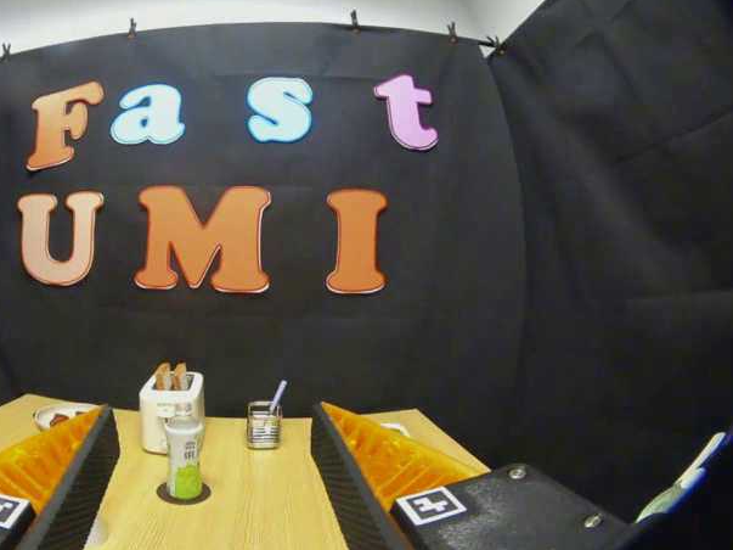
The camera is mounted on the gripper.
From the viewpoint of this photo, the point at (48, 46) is 78.7 centimeters away.
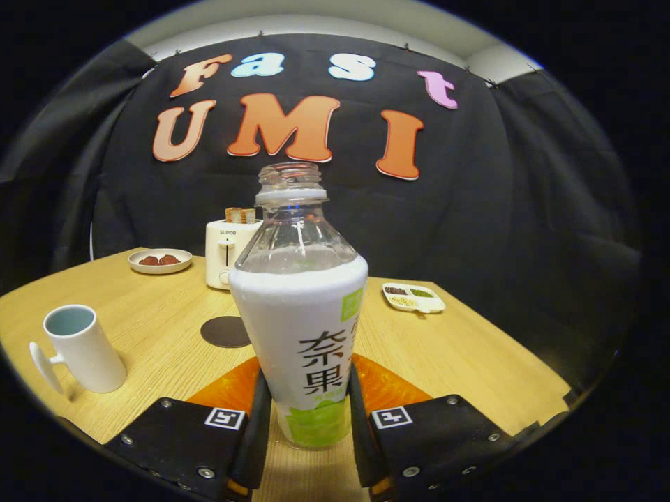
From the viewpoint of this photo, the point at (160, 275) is 41.6 centimeters away.
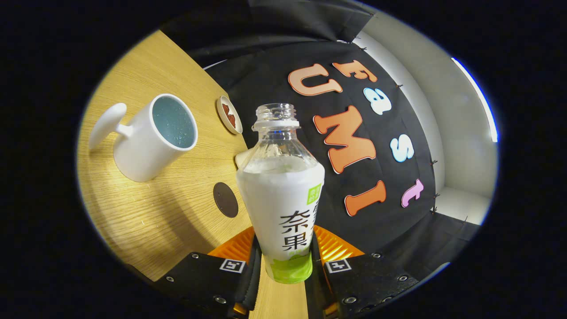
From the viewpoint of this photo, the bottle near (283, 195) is 7.5 centimeters away.
